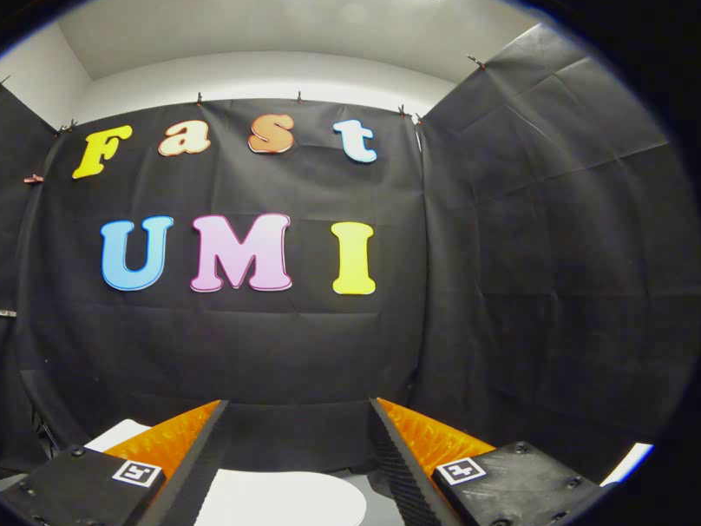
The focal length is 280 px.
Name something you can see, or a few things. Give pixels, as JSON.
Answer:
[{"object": "square black-and-white marker", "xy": [136, 473]}]

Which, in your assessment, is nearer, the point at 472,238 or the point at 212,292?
the point at 212,292

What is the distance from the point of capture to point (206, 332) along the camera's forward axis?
825 mm

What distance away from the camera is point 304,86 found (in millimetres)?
1365

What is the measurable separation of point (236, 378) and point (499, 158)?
1.33 meters

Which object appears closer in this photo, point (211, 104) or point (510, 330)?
point (510, 330)

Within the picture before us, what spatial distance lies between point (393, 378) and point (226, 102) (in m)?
1.69

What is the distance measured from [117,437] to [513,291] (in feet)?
4.06

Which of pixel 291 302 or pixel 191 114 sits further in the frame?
pixel 191 114

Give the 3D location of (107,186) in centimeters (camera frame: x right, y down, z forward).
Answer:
(-100.4, -42.4, 84.5)

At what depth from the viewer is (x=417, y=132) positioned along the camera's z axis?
139.5 centimetres

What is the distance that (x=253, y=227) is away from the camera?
977mm

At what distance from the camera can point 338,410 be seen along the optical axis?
3.025 ft

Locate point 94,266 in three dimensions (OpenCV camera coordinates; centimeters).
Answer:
(-94.2, -1.9, 74.4)

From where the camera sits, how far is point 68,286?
2.241 feet

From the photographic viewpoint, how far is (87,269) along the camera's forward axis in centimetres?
73.0

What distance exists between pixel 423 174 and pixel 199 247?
1.07m

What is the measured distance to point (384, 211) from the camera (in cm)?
118.6
